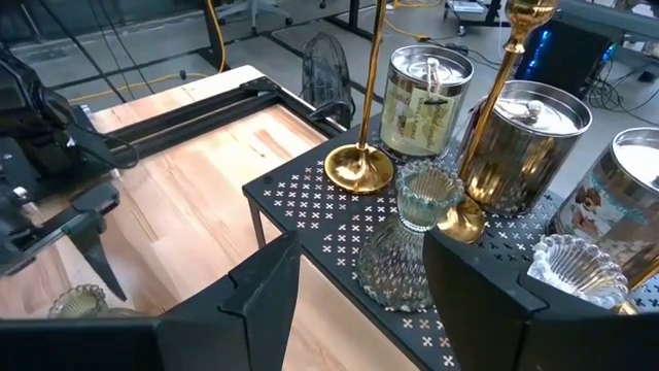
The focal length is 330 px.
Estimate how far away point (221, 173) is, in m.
0.521
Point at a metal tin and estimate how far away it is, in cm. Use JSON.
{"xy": [430, 71], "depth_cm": 29.1}
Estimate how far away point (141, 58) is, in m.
2.650
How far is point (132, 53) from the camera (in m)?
2.717
